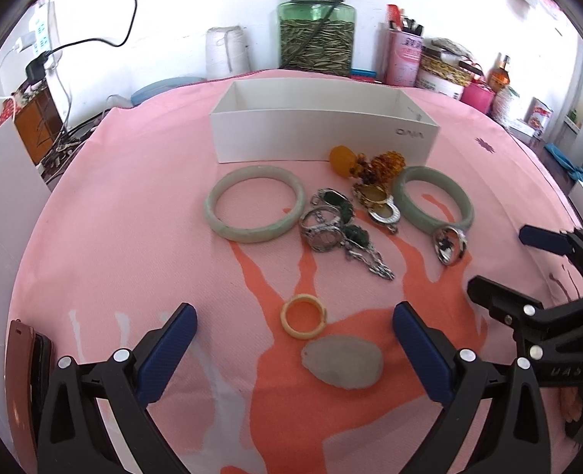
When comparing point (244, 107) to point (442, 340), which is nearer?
point (442, 340)

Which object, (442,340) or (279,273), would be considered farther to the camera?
(279,273)

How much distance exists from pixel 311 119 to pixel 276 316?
5.26 inches

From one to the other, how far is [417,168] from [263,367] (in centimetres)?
18.2

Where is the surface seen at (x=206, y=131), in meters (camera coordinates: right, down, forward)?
(-0.092, -0.114, 0.226)

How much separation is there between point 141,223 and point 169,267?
5.3cm

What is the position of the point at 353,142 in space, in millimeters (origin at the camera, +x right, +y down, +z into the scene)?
(49, -74, 170)

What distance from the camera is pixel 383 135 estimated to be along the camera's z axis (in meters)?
0.16

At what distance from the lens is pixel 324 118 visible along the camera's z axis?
0.15 meters

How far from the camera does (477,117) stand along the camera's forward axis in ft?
0.92

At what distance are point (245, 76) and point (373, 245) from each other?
271 mm

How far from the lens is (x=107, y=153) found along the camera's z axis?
21.8cm

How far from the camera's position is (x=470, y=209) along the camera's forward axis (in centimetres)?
14.3

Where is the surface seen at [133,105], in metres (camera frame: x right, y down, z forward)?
(-0.301, -0.250, 0.321)

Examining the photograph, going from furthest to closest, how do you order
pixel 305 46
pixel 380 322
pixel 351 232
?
pixel 305 46
pixel 351 232
pixel 380 322

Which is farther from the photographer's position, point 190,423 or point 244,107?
point 244,107

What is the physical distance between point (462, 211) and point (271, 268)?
0.15 meters

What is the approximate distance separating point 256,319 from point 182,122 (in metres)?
0.26

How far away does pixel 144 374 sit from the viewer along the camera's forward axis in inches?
2.21

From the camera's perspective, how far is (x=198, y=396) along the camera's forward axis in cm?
8.6

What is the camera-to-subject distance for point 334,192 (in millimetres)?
150

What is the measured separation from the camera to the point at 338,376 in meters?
0.09

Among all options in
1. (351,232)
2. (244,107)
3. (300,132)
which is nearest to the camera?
(351,232)
